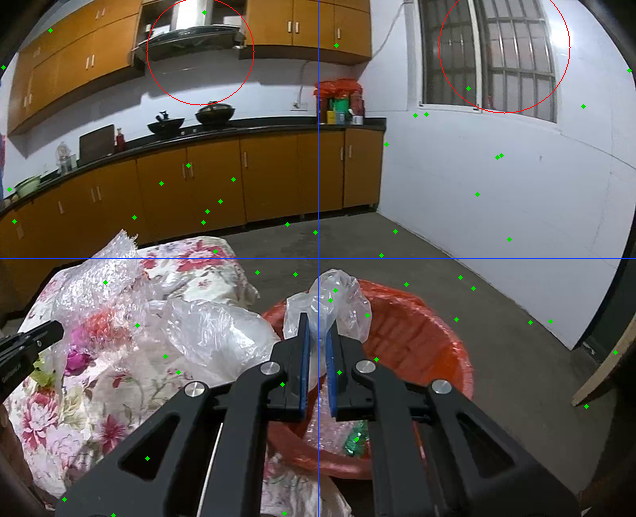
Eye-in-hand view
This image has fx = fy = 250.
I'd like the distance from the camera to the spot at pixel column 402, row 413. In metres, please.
0.05 meters

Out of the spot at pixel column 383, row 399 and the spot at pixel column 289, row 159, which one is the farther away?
the spot at pixel column 289, row 159

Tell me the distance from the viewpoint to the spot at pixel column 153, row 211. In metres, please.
1.45 meters

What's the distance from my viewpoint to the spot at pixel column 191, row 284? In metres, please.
0.39 meters

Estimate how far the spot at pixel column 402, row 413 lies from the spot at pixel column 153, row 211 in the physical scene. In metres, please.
1.87 meters

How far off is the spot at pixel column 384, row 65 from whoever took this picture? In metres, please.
1.54 meters

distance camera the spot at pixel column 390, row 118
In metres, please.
1.73 meters

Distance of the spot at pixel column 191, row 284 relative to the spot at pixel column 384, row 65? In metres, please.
2.19 meters

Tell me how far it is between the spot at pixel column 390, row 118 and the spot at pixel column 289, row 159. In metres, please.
0.92 meters

